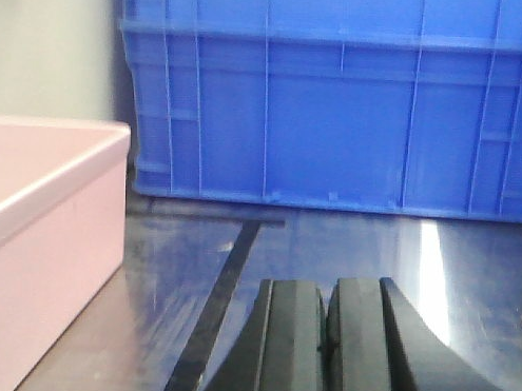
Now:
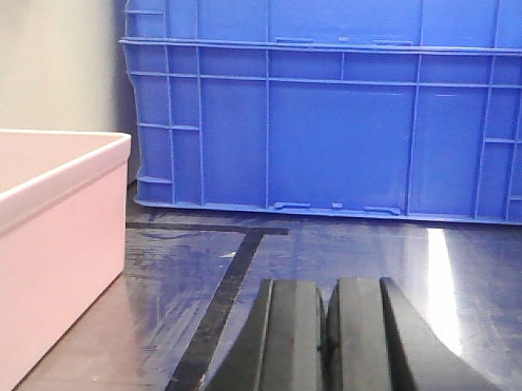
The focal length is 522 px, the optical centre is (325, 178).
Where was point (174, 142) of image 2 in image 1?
[173, 131]
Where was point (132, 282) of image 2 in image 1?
[131, 276]
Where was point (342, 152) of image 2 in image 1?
[339, 144]
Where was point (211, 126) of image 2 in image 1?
[210, 115]
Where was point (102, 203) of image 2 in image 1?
[102, 200]
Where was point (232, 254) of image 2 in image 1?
[229, 247]
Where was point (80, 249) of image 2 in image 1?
[81, 246]
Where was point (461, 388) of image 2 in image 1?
on the gripper
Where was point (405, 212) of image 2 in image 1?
[400, 206]
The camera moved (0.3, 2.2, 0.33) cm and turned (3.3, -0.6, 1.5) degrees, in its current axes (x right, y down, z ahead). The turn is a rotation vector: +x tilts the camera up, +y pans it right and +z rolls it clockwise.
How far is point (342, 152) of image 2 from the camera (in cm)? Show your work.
In image 1: (339, 144)
Lens distortion: small
Corrected for the turn = (339, 144) rotated by (-3.3, 0.6, -1.5) degrees = (344, 174)
Shift in y = 174 - 152 = 22 px
Pixels from centre = 174 - 178 = -4 px
Depth = (focal length × move down - pixels from centre × move ahead) / shift = (522 × 2.2 - (-4) × 0.33) / 22 = (1148.4 - (-1.32)) / 22 = 1149.72 / 22 = 52.3 cm
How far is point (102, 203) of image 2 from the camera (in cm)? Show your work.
In image 1: (102, 200)
Lens distortion: small
Corrected for the turn = (102, 200) rotated by (-3.3, 0.6, -1.5) degrees = (109, 236)
Shift in y = 236 - 203 = 33 px
Pixels from centre = 236 - 178 = 58 px
Depth = (focal length × move down - pixels from centre × move ahead) / shift = (522 × 2.2 - 58 × 0.33) / 33 = (1148.4 - 19.14) / 33 = 1129.26 / 33 = 34.2 cm
